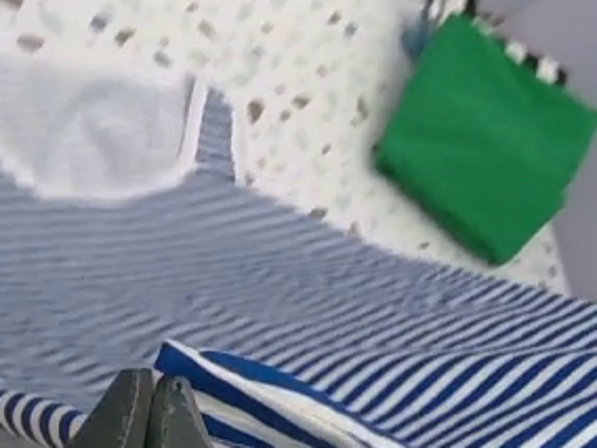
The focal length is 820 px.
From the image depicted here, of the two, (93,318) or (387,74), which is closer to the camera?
(93,318)

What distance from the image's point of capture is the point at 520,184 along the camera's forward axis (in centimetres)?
79.6

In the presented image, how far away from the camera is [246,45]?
0.713 meters

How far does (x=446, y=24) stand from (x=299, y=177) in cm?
23.5

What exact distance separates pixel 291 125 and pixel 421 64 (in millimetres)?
157

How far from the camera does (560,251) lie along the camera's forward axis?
0.963m

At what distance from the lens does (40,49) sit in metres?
0.567

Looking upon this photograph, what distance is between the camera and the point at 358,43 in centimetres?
82.3

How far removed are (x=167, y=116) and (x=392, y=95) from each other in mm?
283

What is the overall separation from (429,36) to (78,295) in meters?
0.495

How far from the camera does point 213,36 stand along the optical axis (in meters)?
0.689

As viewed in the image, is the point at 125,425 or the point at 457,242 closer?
the point at 125,425

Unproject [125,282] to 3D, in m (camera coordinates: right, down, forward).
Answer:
(-0.113, 0.038, 0.525)

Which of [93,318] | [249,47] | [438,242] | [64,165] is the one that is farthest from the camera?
[438,242]

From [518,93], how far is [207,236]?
0.384m

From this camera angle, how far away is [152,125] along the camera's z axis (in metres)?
0.610

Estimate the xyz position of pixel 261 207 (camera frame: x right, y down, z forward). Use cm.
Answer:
(-3.0, -1.3, 64.0)

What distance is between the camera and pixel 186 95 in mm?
641

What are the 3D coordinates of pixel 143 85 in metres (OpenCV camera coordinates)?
(-0.118, -0.105, 0.616)

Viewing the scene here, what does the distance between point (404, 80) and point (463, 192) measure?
0.483ft

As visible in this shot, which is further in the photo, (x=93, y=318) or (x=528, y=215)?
(x=528, y=215)

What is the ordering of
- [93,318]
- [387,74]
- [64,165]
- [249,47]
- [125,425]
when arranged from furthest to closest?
[387,74] > [249,47] > [64,165] > [93,318] > [125,425]

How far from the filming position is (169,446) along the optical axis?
10.2 cm
